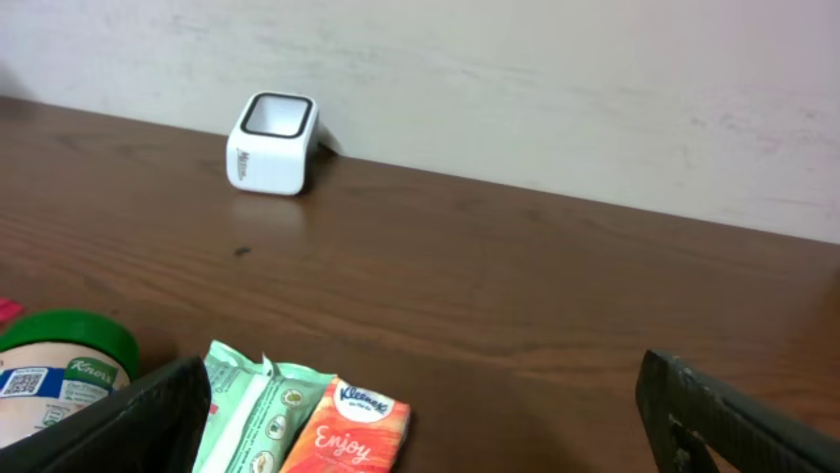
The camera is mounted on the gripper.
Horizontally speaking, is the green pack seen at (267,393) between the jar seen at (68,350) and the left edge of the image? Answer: no
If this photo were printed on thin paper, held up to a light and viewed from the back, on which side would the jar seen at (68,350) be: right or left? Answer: right
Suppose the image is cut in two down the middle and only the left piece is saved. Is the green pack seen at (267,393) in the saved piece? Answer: yes
